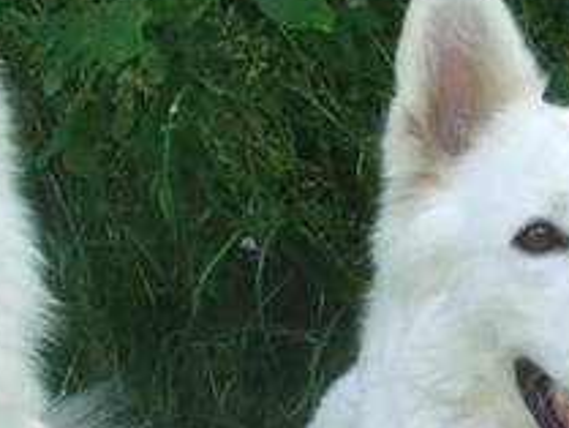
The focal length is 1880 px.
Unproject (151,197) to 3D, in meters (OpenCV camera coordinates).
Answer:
(-0.33, -0.04, 4.56)

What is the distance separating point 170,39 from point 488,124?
0.89 metres

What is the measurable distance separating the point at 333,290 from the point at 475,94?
4.19ft

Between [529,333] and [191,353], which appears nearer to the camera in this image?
[529,333]

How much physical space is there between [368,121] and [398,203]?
114cm

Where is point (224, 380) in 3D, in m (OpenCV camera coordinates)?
(-0.15, 0.41, 4.69)

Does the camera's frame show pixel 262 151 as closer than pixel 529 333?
No

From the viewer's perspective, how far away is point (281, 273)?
15.6 feet

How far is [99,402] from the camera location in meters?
4.20

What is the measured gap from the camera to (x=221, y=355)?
15.4 feet

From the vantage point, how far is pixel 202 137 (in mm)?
4366

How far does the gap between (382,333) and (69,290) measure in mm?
1349

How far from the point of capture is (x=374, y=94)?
4660 mm

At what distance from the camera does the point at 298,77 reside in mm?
4551

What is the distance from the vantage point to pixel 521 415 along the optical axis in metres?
3.32

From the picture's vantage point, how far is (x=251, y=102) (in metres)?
4.43

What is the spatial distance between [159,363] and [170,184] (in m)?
0.54

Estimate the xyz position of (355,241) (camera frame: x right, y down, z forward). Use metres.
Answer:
(0.18, 0.07, 4.78)

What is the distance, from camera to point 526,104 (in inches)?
139

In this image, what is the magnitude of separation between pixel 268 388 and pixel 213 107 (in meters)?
0.81
